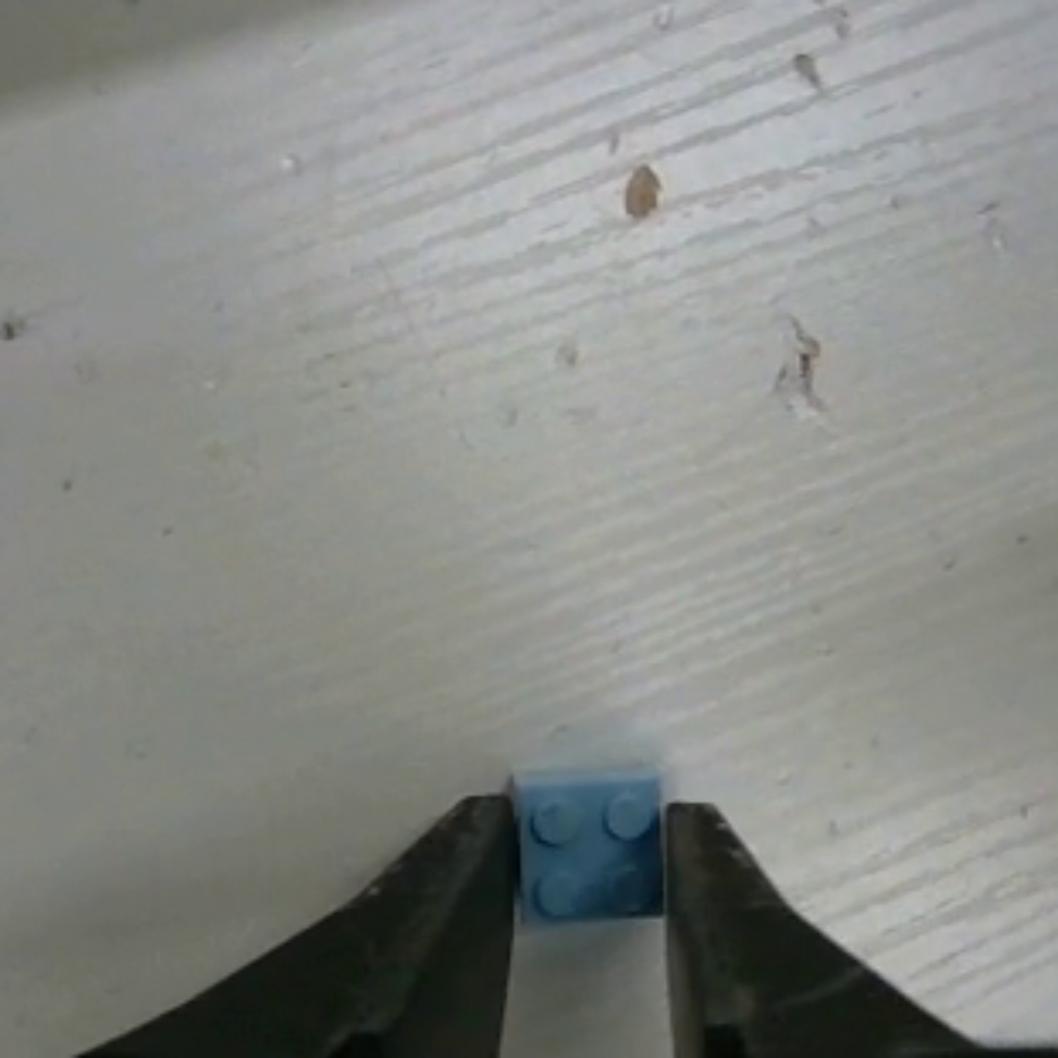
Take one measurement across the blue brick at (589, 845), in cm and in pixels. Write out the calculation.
True size ≈ 1.6 cm
Opposite edges: (586, 773), (594, 919)
Size in the image = √((594 − 586)² + (919 − 773)²) = 146 px
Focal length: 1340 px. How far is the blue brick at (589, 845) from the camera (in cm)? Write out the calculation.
Distance from the camera = focal length × true size / size in the image = 1340 × 1.6 / 146 = 14.7 cm
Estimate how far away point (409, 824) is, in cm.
15.2
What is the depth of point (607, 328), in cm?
15.2
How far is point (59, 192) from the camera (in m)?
0.140
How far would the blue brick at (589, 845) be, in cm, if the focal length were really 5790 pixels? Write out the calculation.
Distance from the camera = focal length × true size / size in the image = 5790 × 1.6 / 146 = 63.5 cm
